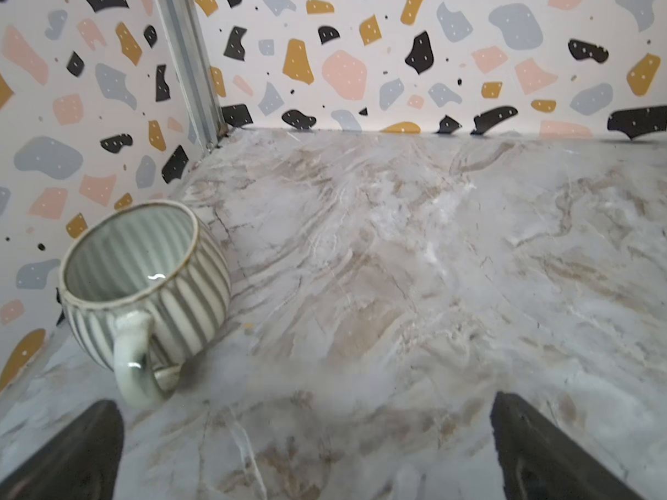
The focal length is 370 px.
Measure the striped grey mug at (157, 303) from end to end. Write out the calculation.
True size ≈ 10.7 cm
Opposite edges: (94, 226), (197, 352)
Apparent size = sqrt((197 - 94)^2 + (352 - 226)^2) = 163 px
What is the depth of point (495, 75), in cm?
42.6
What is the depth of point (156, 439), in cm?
21.8
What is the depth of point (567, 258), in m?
0.284
